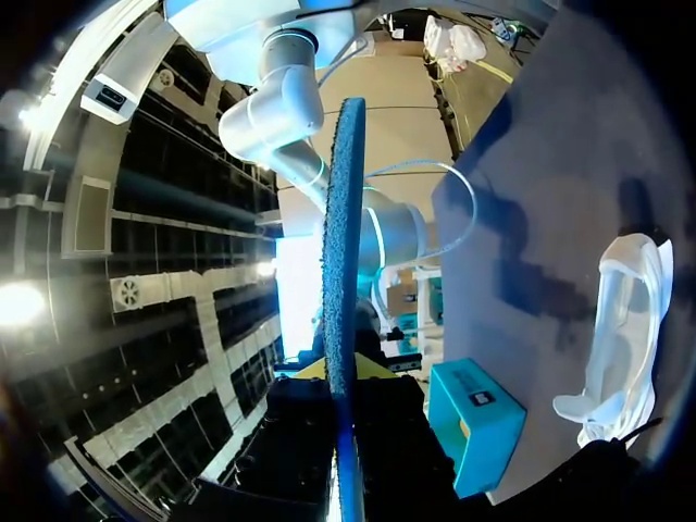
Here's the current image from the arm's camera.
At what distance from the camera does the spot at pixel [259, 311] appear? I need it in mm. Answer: Around 6700 millimetres.
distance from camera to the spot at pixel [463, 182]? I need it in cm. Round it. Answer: Around 60 centimetres.
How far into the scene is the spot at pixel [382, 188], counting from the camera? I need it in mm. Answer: Around 2080 millimetres.
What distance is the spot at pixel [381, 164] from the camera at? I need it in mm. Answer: Around 2064 millimetres.
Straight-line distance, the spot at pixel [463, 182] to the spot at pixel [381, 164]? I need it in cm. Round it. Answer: Around 164 centimetres.
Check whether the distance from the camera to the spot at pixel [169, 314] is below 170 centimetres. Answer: Nope.
